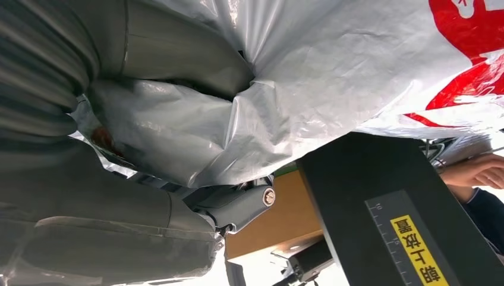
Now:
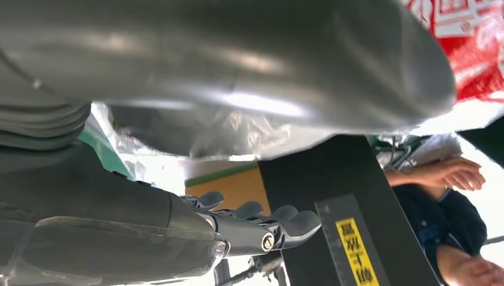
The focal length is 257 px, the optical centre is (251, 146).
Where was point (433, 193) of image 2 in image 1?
[462, 194]
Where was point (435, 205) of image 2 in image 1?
[465, 206]
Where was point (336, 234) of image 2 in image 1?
[393, 232]
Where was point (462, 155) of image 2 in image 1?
[492, 152]
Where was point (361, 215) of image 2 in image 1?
[416, 211]
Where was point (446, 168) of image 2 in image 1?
[476, 166]
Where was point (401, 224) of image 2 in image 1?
[461, 218]
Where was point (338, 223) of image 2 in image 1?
[393, 221]
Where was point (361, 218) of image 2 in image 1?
[416, 214]
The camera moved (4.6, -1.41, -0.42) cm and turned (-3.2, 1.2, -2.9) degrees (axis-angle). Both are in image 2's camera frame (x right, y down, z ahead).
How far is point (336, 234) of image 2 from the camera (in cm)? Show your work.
Match in image 1: (393, 232)
Lens distortion: small
With the camera's turn undone = (393, 232) rotated by (3.2, -1.2, 2.9) degrees = (380, 222)
Shift in x = 380 − 336 = 44 px
Pixels from centre = 380 − 251 = 129 px
Depth = (focal length × move right − pixels from centre × move ahead) / shift = (257 × 4.6 − 129 × (-0.42)) / 44 = (1182.2 − (-54.18)) / 44 = 1236.38 / 44 = 28.1 cm
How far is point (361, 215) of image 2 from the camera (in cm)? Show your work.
Match in image 1: (416, 211)
Lens distortion: small
With the camera's turn undone = (416, 211) rotated by (3.2, -1.2, 2.9) degrees = (403, 203)
Shift in x = 403 − 361 = 42 px
Pixels from centre = 403 − 251 = 152 px
Depth = (focal length × move right − pixels from centre × move ahead) / shift = (257 × 4.6 − 152 × (-0.42)) / 42 = (1182.2 − (-63.84)) / 42 = 1246.04 / 42 = 29.7 cm
